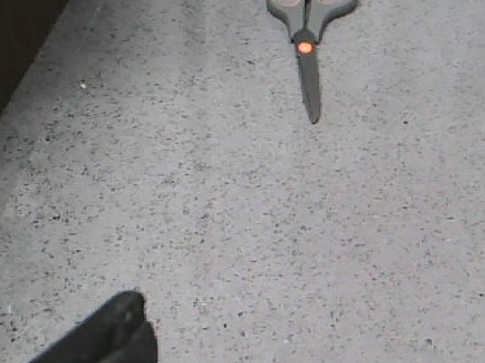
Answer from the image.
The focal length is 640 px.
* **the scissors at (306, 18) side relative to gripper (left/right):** Left.
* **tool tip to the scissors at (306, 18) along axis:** 17.3 inches.
